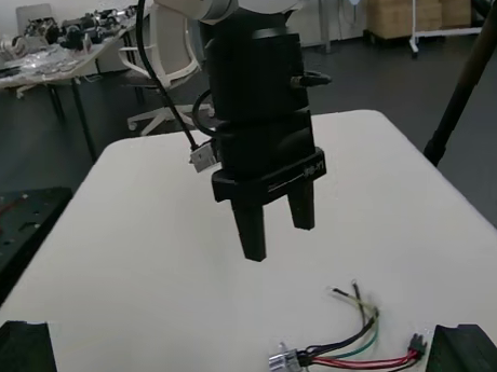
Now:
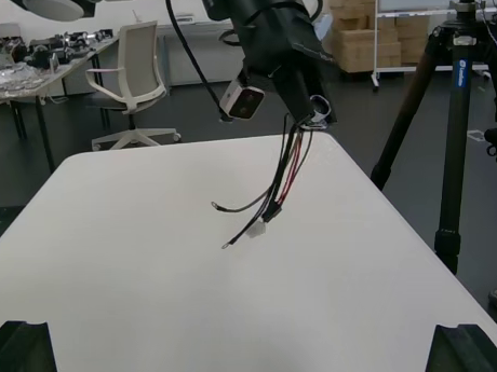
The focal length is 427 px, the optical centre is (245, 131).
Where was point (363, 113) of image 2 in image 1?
[403, 81]
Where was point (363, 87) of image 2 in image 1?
[401, 53]
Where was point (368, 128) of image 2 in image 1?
[409, 97]
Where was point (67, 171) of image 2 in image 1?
[110, 160]
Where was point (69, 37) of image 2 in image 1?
[100, 15]
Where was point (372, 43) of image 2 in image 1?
[410, 6]
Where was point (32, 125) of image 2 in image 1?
[69, 105]
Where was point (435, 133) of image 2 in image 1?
[482, 99]
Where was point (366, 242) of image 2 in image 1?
[437, 237]
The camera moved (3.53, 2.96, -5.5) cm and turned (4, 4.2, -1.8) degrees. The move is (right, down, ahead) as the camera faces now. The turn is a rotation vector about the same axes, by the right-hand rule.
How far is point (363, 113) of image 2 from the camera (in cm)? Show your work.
In image 1: (403, 81)
Lens distortion: small
With the camera's turn undone = (403, 81) rotated by (-4, -4.2, 1.8) degrees = (369, 116)
Parallax in x = 369 - 363 = 6 px, too small to triangulate
Depth: about 390.7 cm
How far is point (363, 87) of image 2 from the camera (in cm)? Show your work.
In image 1: (401, 53)
Lens distortion: small
With the camera's turn undone = (401, 53) rotated by (-4, -4.2, 1.8) degrees = (367, 89)
Parallax in x = 367 - 363 = 4 px, too small to triangulate
Depth: about 474.7 cm
